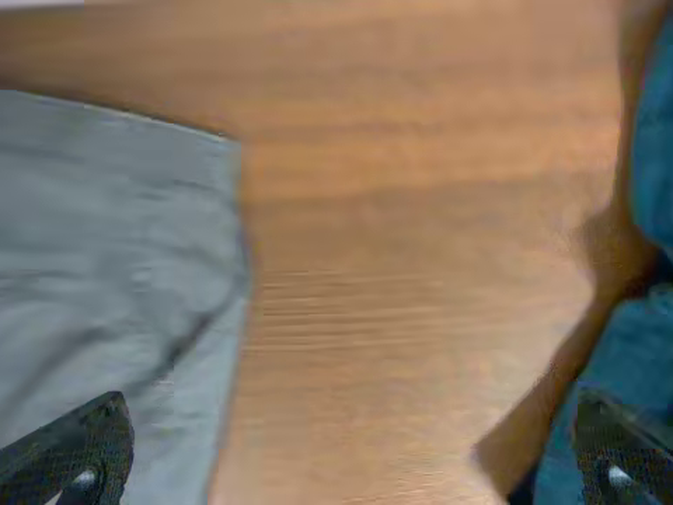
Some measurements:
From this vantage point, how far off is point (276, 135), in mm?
About 316 mm.

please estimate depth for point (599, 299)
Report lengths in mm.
About 306 mm.

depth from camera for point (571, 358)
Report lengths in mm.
About 306 mm.

